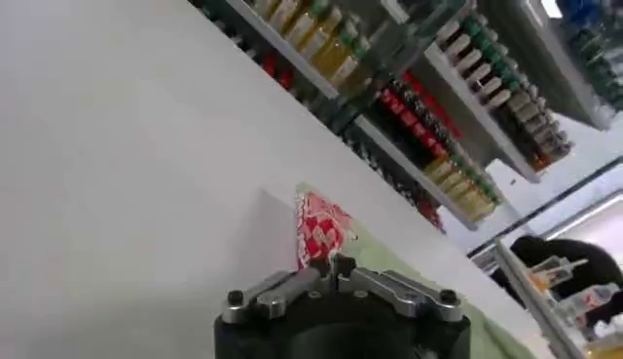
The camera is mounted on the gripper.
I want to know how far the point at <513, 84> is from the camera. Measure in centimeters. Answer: 128.1 centimeters.
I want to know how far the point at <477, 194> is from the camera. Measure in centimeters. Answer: 151.8 centimeters.
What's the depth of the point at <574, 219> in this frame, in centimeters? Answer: 236.6 centimeters.
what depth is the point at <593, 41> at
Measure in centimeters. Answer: 122.5 centimeters.
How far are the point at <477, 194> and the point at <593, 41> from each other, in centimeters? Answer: 72.5 centimeters.
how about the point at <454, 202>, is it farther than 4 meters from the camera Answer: No.
